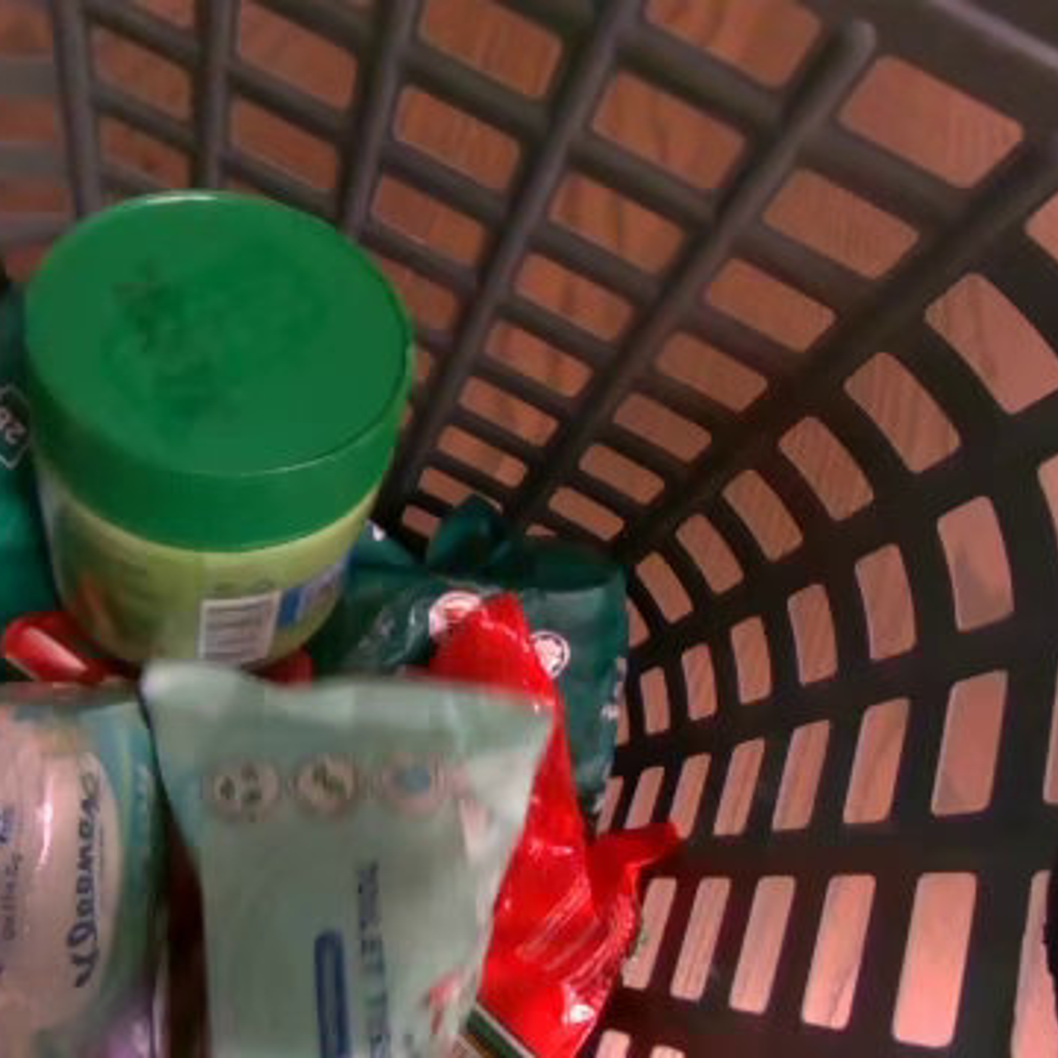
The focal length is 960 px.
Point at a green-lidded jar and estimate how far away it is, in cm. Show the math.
Position in the image: (216, 321)
Edges: (33, 427), (398, 427)
Size in pixels = 398 - 33 = 365 px
Actual size ≈ 5.8 cm
Distance from the camera = focal length × actual size / size in pixels = 960 × 5.8 / 365 = 15.3 cm
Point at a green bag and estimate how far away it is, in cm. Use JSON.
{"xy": [407, 601], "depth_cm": 21.6}
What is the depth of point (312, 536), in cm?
16.3
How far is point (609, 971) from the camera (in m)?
0.210
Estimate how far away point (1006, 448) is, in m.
0.173
